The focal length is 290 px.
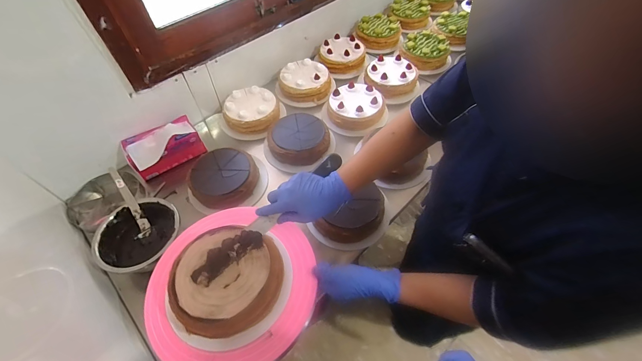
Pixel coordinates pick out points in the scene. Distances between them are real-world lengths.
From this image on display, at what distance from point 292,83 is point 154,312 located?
0.739 metres

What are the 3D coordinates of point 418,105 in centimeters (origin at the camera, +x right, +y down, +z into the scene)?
(17.5, -13.5, 52.3)

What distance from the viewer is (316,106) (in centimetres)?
98.9

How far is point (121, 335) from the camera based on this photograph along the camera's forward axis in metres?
0.528

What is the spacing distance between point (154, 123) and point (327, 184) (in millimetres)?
623

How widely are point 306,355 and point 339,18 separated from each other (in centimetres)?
134.8

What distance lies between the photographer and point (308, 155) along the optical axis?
2.641 ft

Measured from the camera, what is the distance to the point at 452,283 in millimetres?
456

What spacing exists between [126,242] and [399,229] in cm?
119.6

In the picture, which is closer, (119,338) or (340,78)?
(119,338)

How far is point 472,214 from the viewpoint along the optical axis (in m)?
0.421

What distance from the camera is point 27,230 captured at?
65.2 cm

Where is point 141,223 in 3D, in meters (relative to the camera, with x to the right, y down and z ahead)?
(-0.413, 0.099, 0.670)

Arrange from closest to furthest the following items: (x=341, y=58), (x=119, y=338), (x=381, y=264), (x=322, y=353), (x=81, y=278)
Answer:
1. (x=119, y=338)
2. (x=81, y=278)
3. (x=341, y=58)
4. (x=322, y=353)
5. (x=381, y=264)

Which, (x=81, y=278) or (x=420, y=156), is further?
(x=420, y=156)

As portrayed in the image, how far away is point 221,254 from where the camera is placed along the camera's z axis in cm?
46.5

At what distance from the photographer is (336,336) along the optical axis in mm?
1227

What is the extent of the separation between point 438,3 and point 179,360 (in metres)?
1.548

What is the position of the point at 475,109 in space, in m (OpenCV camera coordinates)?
(0.234, -0.107, 0.442)

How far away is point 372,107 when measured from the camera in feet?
2.917

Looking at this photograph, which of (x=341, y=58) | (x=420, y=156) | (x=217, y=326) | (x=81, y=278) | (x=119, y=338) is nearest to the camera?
(x=217, y=326)

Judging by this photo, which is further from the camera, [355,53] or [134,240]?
[355,53]

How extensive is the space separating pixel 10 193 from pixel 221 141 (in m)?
0.496
